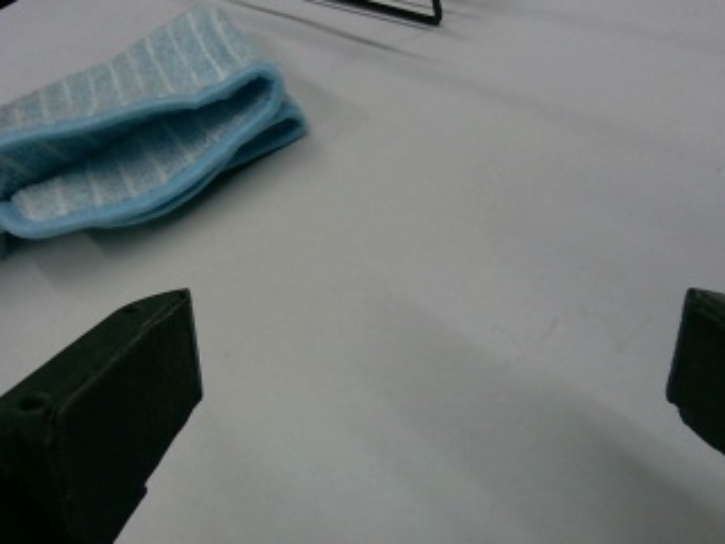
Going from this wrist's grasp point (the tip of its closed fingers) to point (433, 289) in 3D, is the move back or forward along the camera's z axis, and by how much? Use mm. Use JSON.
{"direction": "forward", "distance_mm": 50}

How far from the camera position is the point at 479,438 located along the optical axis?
5.11 inches

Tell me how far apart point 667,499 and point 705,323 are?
5.7 centimetres

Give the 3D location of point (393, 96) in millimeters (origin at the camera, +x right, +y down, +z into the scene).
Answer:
(15, -83, 232)

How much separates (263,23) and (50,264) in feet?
0.644

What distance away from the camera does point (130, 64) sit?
0.902 feet

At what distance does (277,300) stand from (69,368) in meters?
0.112

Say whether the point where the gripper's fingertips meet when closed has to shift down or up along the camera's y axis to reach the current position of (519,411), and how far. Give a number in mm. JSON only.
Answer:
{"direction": "down", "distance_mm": 31}

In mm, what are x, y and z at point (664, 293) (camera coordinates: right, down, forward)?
(88, 6, 138)

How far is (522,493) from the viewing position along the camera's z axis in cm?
11.9

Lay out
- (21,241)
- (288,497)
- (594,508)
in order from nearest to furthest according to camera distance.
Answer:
(594,508) < (288,497) < (21,241)

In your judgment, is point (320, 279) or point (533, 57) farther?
point (533, 57)

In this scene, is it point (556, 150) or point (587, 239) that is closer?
point (587, 239)

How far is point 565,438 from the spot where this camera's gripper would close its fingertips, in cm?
5.3

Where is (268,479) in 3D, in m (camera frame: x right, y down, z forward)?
(-0.026, 0.059, 0.141)

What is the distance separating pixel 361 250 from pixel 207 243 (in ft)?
0.230

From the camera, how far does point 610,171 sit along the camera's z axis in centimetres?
16.9

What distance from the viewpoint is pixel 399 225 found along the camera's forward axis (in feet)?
0.601

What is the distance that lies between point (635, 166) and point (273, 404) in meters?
0.147

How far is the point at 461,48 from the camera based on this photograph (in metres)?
0.240

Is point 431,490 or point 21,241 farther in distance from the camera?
point 21,241

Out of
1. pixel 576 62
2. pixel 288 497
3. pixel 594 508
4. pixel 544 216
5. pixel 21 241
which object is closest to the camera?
pixel 594 508

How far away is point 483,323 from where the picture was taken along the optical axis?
0.150 metres

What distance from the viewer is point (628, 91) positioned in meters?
0.189

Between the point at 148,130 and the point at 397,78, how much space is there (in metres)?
0.120

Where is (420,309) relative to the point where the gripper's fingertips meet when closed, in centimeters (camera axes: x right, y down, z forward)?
(0.4, 0.6, 4.8)

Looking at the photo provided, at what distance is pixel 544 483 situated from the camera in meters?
0.119
